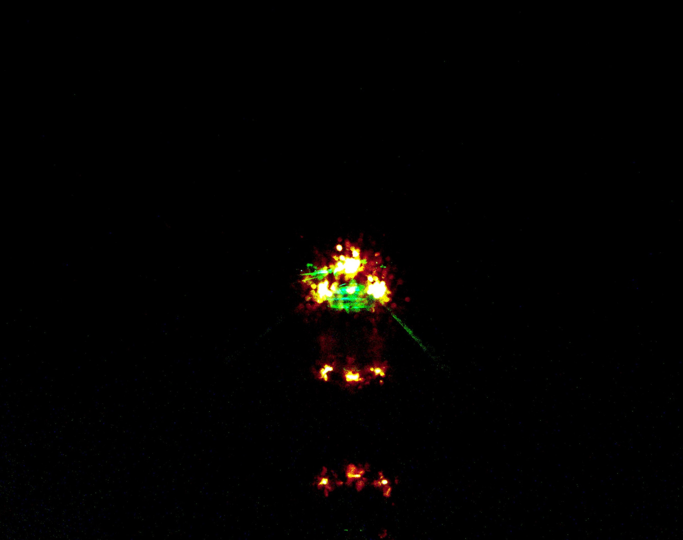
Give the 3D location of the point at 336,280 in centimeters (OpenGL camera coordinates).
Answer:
(-28, -34, -732)

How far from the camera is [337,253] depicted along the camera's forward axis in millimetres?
7389

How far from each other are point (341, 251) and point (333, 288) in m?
1.07

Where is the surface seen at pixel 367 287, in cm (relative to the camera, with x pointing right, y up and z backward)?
(61, -53, -735)

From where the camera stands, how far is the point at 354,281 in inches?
290

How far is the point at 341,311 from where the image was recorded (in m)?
7.35

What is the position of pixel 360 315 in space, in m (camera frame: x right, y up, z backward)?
(0.41, -1.33, -7.37)

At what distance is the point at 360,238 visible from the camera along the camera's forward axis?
739cm

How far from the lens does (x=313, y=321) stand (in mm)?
7510

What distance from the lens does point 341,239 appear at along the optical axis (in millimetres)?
7328

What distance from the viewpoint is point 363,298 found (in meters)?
7.29

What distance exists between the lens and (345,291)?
7348 mm

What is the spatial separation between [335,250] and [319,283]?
3.46 feet

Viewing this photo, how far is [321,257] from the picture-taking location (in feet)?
24.2
